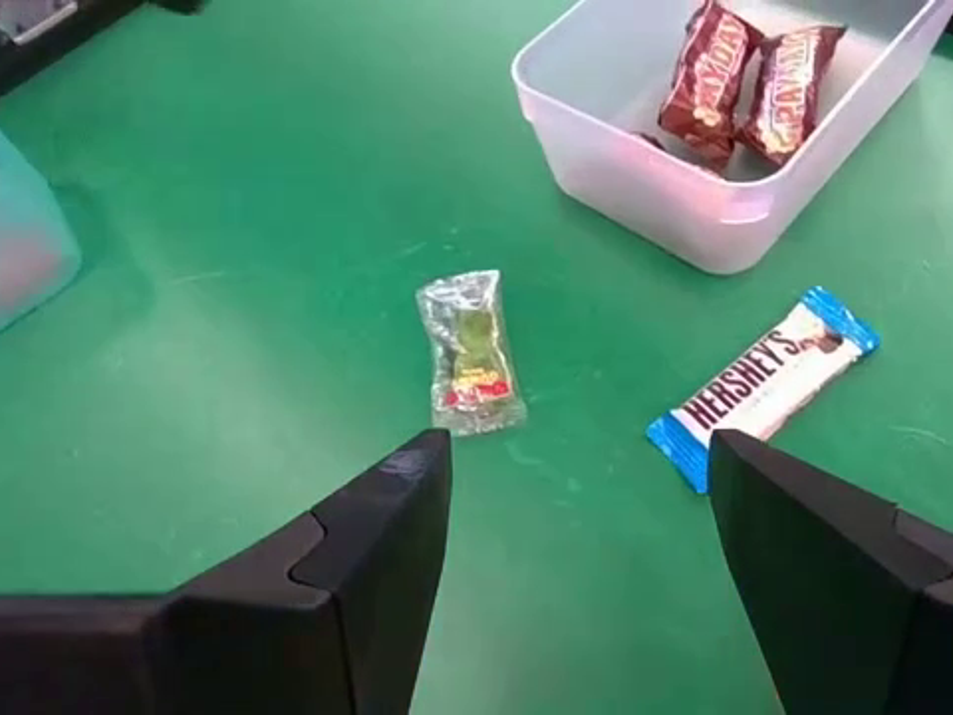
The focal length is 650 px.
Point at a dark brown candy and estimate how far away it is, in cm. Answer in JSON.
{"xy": [779, 128], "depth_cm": 28.2}
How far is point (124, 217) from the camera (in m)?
0.368
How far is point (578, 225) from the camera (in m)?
0.306
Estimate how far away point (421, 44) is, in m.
0.397
